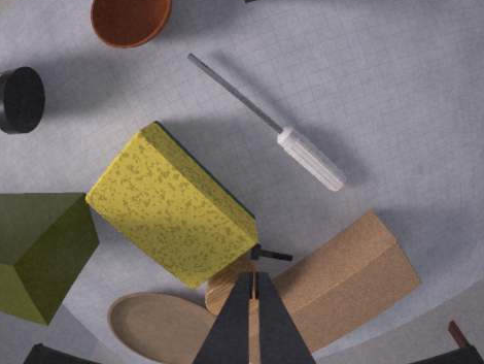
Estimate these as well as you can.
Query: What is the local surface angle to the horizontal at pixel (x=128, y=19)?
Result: roughly 0°
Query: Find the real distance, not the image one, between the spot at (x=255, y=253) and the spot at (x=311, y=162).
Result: roughly 3 in
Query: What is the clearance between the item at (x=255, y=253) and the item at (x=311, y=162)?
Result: roughly 3 in
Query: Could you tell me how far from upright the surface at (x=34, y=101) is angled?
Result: roughly 0°
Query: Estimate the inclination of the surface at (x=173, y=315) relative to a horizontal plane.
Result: roughly 0°
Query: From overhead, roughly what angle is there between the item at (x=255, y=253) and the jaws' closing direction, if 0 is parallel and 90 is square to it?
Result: roughly 16°
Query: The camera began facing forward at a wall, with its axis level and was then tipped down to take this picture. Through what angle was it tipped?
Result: roughly 67°
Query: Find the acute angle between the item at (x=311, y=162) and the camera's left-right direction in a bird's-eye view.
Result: roughly 40°
